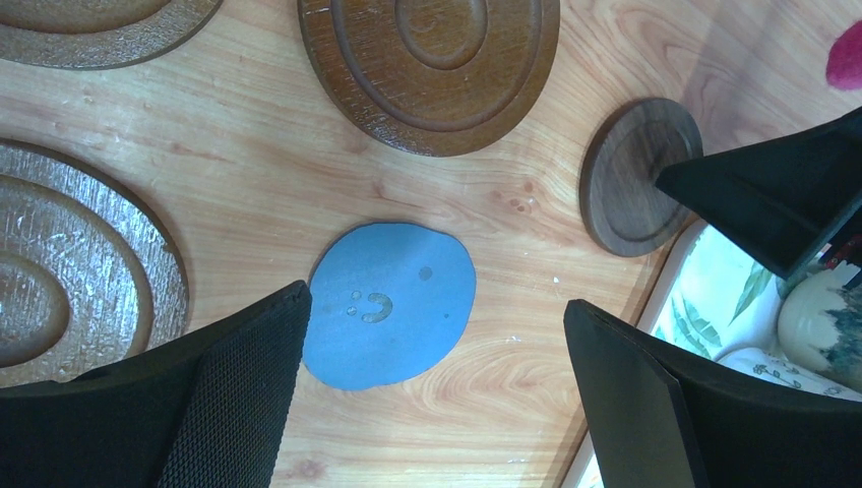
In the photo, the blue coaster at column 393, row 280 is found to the left of the gripper.
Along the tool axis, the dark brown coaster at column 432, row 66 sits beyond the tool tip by 8.9 centimetres.
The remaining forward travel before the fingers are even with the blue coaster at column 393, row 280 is 3.7 centimetres.
